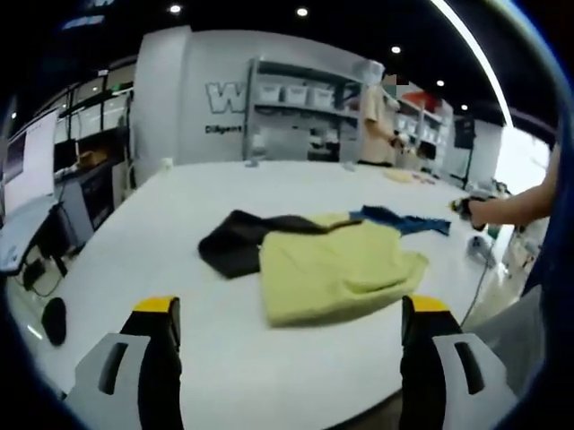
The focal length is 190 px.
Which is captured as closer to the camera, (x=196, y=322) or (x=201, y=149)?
(x=196, y=322)

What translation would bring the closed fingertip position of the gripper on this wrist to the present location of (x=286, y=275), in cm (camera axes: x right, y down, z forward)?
(-0.5, 4.7, 17.4)

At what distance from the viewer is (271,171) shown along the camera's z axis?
0.933m

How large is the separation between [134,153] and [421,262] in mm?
2799

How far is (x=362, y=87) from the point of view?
6.909ft

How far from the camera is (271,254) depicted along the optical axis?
34.1 cm

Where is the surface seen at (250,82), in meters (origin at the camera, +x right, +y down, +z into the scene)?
(-0.568, -1.862, 2.181)

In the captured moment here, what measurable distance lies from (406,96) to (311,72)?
8.646 ft

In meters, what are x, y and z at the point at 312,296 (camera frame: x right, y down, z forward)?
(0.031, 0.117, 0.257)

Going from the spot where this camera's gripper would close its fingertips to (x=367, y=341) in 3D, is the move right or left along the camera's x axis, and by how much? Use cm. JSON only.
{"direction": "right", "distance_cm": 10.4}

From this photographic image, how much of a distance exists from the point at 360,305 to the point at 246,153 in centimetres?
275.4

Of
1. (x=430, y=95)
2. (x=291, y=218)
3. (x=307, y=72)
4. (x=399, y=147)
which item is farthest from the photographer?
(x=430, y=95)

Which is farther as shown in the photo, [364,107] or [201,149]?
[201,149]

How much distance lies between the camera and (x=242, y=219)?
0.421 m

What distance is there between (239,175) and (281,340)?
0.764 m

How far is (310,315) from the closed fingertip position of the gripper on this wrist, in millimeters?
130

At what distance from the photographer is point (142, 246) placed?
319 millimetres

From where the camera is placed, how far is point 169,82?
5.330 ft

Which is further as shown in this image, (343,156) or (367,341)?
(343,156)

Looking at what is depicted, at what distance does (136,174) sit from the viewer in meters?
1.958

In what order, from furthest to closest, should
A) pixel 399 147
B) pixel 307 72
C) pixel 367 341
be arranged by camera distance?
pixel 307 72, pixel 399 147, pixel 367 341

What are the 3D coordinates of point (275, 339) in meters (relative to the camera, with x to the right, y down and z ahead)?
(-0.019, 0.155, 0.202)

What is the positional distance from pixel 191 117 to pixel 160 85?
28.08 inches

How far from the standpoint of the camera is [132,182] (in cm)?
196.7

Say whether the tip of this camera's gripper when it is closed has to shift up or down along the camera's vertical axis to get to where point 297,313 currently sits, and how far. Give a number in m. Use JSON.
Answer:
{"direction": "down", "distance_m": 0.076}

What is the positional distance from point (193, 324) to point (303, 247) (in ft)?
0.813

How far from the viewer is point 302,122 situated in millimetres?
2729
